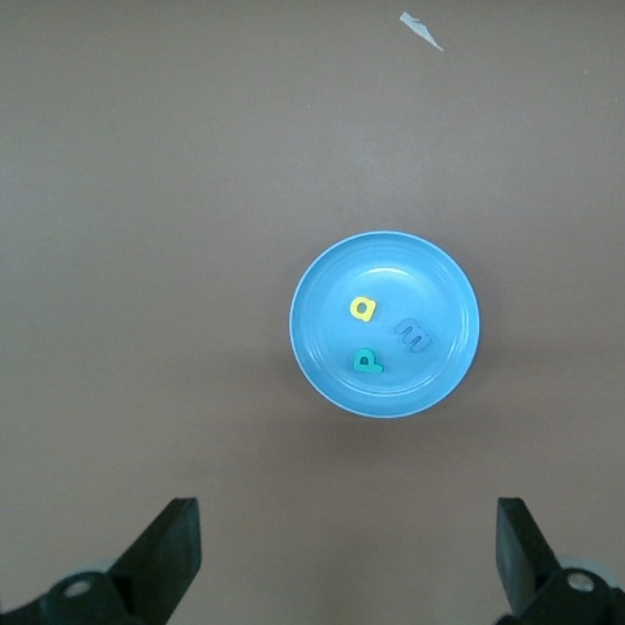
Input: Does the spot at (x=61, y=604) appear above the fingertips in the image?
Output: No.
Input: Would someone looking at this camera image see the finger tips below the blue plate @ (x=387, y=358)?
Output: Yes.
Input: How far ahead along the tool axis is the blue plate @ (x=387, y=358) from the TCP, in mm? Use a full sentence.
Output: The blue plate @ (x=387, y=358) lies ahead of the gripper tips, along the gripper axis, by 388 millimetres.
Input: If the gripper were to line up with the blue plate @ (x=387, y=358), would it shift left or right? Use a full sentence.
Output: To grasp the blue plate @ (x=387, y=358), the jaws have to slide right.
